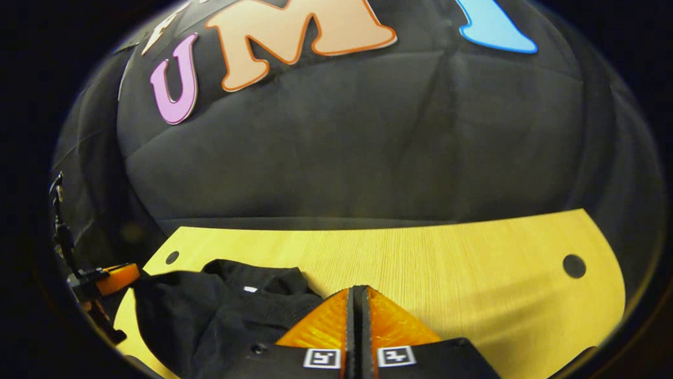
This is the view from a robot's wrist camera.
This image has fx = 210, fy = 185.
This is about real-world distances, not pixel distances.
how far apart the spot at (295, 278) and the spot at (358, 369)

about 9.0 inches

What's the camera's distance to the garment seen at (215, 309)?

about 8.8 inches

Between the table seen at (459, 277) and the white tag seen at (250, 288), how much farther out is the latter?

about 2.4 inches

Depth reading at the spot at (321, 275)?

about 10.2 inches

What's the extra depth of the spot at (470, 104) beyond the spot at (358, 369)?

about 8.7 inches

